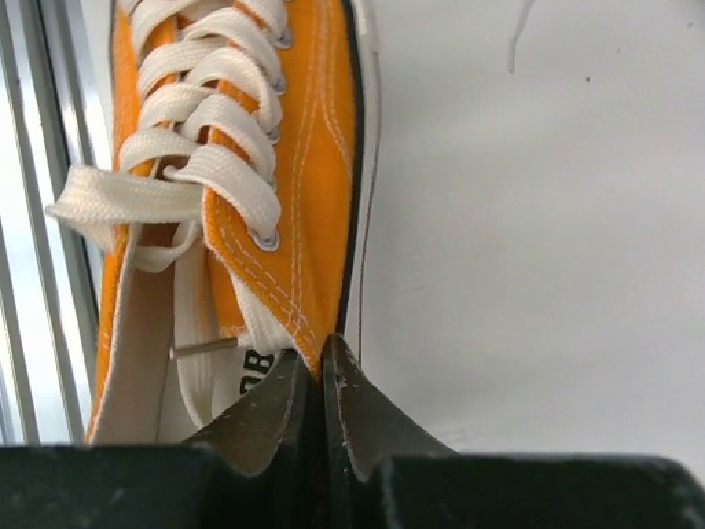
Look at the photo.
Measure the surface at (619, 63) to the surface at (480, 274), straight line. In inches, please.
5.7 in
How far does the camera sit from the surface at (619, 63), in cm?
31.6 cm
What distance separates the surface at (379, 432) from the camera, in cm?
8.2 cm
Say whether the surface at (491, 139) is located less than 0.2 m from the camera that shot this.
No
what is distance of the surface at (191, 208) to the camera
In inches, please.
4.7 in
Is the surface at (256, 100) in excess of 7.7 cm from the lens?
Yes
